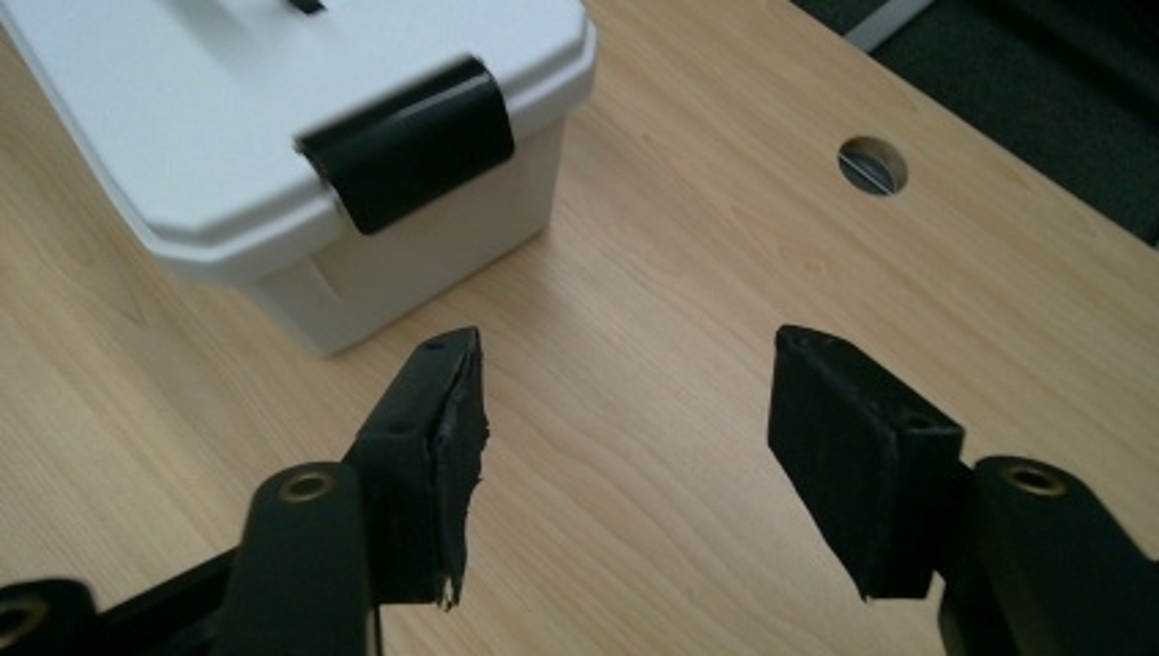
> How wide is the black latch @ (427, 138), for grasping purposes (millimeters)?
36 millimetres
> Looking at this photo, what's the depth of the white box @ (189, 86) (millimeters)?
195 millimetres
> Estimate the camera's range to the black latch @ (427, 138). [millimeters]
201 millimetres
